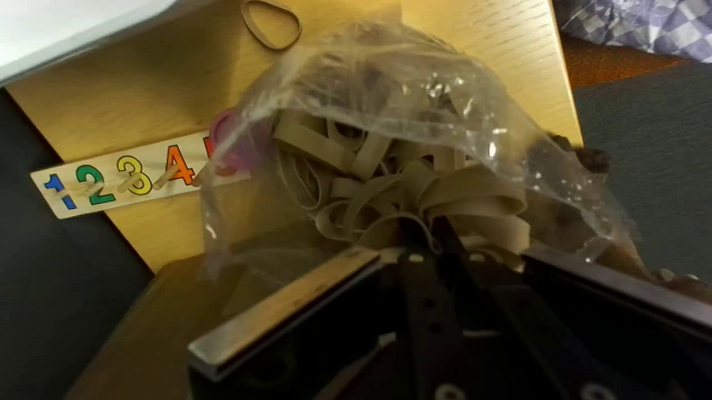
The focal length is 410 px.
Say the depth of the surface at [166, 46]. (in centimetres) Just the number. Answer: 34.9
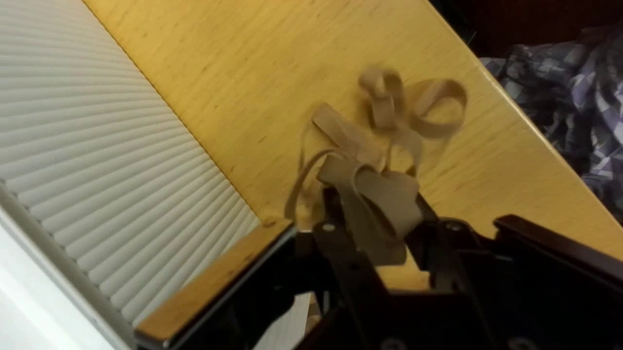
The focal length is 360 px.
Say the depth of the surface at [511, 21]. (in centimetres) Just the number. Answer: 38.3
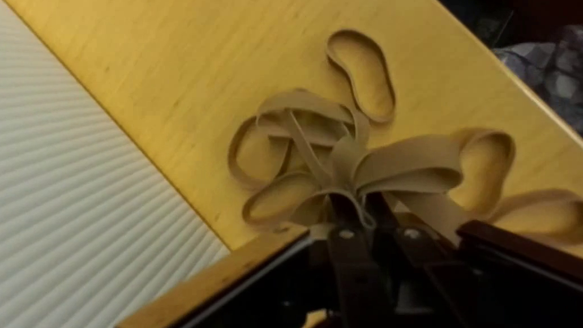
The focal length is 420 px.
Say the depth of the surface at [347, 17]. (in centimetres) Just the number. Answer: 22.0
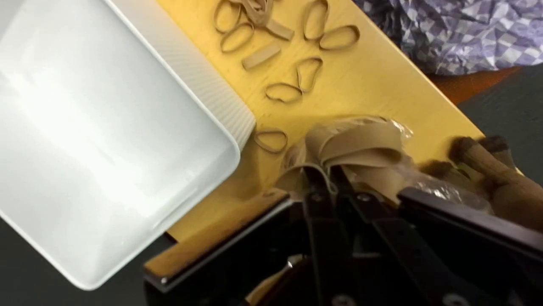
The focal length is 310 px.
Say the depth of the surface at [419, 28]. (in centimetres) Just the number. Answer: 42.3
